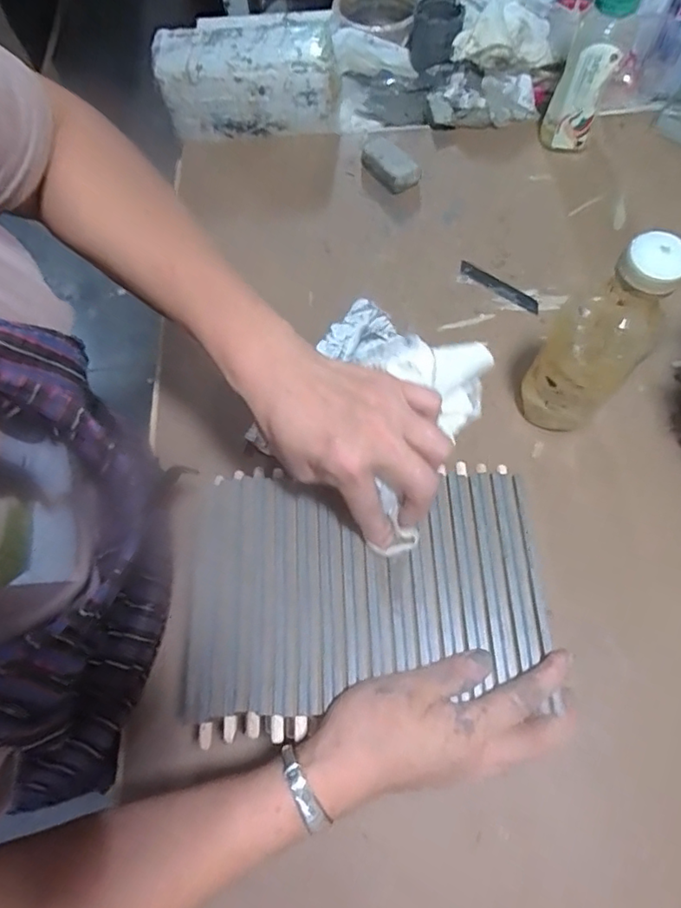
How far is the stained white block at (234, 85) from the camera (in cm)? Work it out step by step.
Opposite edges: (155, 83), (337, 68)
Actual span ≈ 22.6 cm
Apparent span = √((337 − 155)² + (83 − 68)²) = 183 px
Focal length ≈ 550 px
Distance = focal length × actual span ÷ apparent span = 550 × 22.6 ÷ 183 = 67.9 cm
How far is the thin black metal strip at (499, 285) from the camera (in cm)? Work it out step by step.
Opposite edges: (460, 266), (538, 309)
Actual span ≈ 9.8 cm
Apparent span = √((538 − 460)² + (309 − 266)²) = 89 px
Distance = focal length × actual span ÷ apparent span = 550 × 9.8 ÷ 89 = 60.6 cm
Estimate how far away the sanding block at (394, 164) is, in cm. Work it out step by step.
Opposite edges: (365, 141), (414, 186)
Actual span ≈ 8.1 cm
Apparent span = √((414 − 365)² + (186 − 141)²) = 67 px
Distance = focal length × actual span ÷ apparent span = 550 × 8.1 ÷ 67 = 66.5 cm
